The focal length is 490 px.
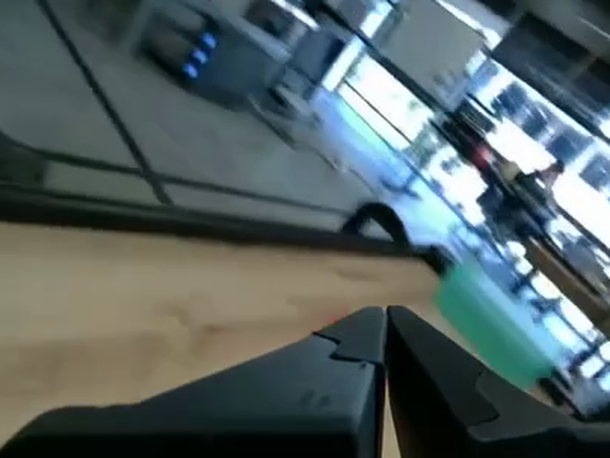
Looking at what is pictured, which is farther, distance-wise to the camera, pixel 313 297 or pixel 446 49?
pixel 446 49

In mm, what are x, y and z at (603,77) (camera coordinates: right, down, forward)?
(2430, -1232, 3842)

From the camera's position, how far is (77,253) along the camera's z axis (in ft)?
1.123

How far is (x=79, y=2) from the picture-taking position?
344.3 cm

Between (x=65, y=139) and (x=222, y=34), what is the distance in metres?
1.568

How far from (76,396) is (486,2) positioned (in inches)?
191.13

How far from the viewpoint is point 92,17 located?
3.376m

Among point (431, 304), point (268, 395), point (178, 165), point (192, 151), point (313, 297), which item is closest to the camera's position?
point (268, 395)

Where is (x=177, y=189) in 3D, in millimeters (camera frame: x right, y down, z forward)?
(-582, -178, 2295)

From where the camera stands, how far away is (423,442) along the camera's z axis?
7.3 cm

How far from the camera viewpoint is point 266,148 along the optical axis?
3505 millimetres

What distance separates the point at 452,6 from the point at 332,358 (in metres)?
4.874

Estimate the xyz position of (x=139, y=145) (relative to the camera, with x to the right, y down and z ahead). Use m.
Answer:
(-0.784, -0.393, 2.396)

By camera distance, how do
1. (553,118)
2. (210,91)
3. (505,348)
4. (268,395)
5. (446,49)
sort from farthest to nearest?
1. (446,49)
2. (553,118)
3. (210,91)
4. (505,348)
5. (268,395)

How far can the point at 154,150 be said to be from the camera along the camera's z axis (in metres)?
2.454

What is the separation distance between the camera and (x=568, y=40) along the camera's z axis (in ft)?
13.056

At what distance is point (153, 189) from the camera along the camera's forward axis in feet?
7.112

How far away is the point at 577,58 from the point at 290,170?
2.615 metres

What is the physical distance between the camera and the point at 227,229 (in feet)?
1.524

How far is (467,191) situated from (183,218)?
3.871 m

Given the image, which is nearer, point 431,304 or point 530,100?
point 431,304

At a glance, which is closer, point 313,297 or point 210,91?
point 313,297

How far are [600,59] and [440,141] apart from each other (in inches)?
56.54
